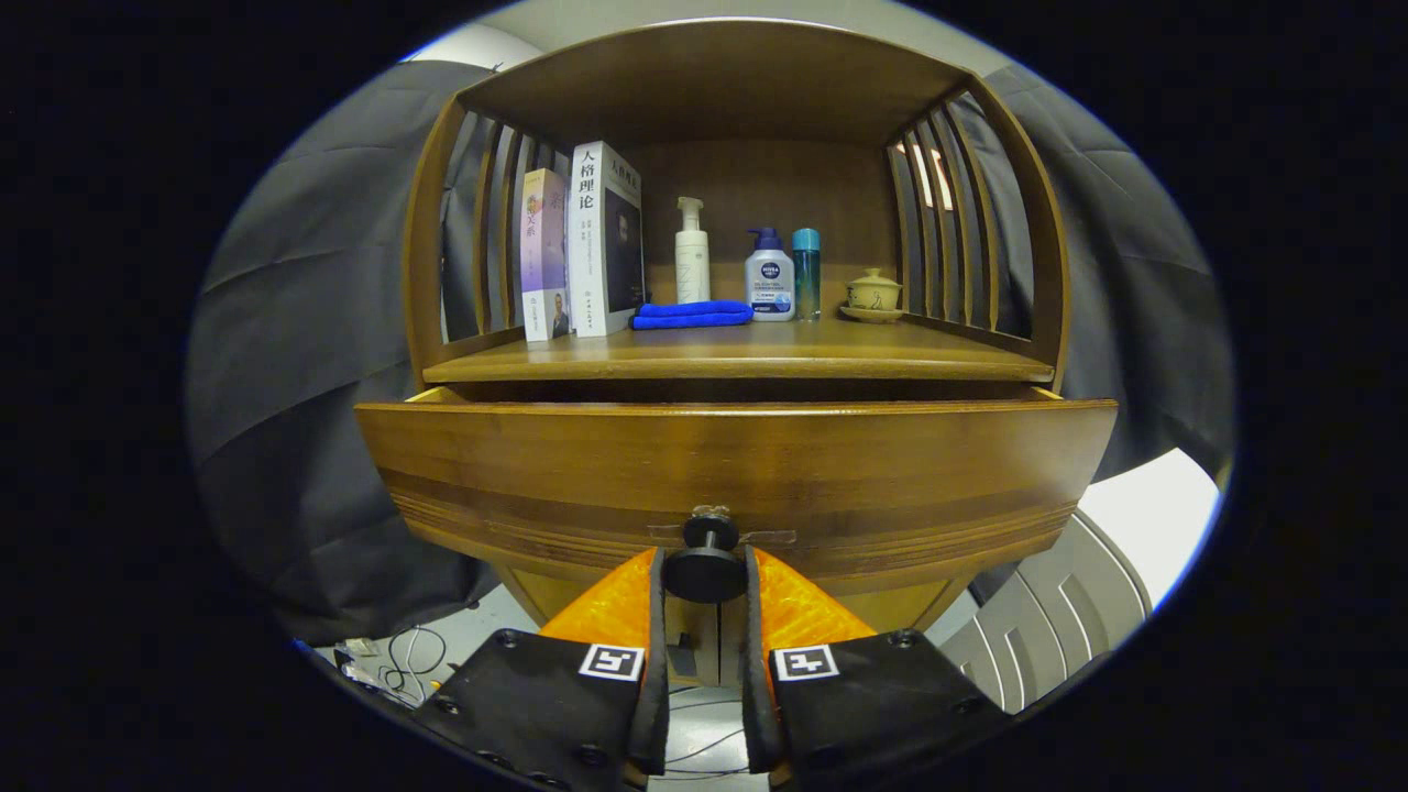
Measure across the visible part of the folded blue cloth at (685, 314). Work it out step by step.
True span ~ 13.5 cm
Endpoints: (633, 318), (754, 311)
Span in pixels = sqrt((754 - 633)**2 + (318 - 311)**2) = 121 px
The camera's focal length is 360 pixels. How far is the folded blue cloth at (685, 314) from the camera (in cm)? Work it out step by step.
Depth = focal length * true span / span in pixels = 360 * 13.5 / 121 = 40.2 cm
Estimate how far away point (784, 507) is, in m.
0.163
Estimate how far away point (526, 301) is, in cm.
34.1
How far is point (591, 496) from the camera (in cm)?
17.0
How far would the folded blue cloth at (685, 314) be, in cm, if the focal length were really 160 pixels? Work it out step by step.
Depth = focal length * true span / span in pixels = 160 * 13.5 / 121 = 17.9 cm
